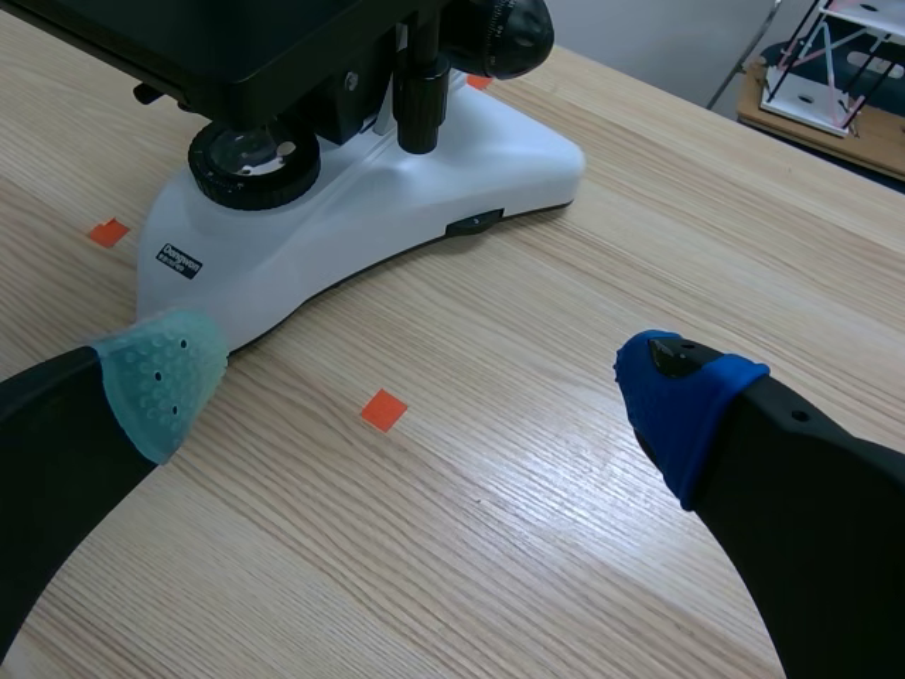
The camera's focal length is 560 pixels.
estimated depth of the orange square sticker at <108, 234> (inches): 13.8
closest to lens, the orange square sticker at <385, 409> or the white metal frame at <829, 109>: orange square sticker
